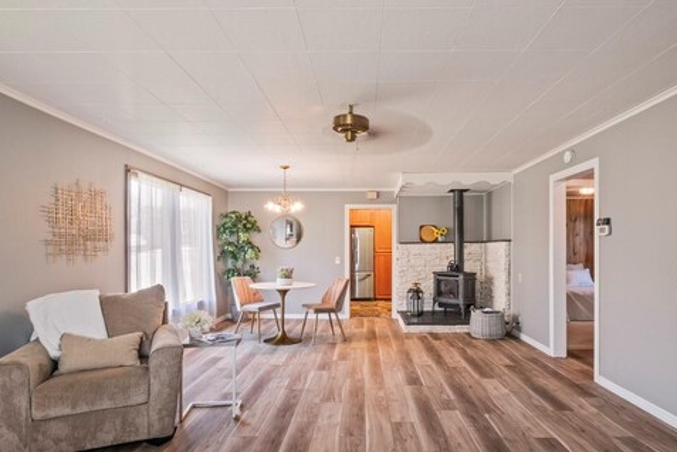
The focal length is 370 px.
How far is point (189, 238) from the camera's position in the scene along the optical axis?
5567mm

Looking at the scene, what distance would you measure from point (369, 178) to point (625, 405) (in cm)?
436

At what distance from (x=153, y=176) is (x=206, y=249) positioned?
1735mm

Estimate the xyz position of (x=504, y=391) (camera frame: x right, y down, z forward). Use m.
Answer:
(1.51, 1.50, 3.13)

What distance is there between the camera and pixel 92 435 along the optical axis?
2285 millimetres

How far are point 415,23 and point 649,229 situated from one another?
2.43 metres

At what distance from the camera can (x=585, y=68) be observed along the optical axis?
2.39m

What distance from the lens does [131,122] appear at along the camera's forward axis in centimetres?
366

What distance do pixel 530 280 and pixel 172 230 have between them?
4.84 m

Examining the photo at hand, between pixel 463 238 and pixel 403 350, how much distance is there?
8.26 feet

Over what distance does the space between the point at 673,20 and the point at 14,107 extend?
13.9 ft

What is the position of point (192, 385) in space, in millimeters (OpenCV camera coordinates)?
(-1373, 1529, 3507)

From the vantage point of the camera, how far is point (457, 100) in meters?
2.94

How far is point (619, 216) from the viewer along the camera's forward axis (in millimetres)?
3104

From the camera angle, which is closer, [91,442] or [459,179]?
[91,442]

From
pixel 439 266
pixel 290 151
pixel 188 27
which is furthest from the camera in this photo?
pixel 439 266

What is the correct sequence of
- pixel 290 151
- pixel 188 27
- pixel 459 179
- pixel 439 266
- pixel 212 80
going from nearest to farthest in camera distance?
pixel 188 27 < pixel 212 80 < pixel 290 151 < pixel 459 179 < pixel 439 266

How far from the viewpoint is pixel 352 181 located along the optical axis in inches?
249

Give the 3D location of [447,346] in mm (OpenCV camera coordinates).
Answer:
(1474, 1612, 4736)

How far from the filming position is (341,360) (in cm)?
422

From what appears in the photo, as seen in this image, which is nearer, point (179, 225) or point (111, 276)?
point (111, 276)

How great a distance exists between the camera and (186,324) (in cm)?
294
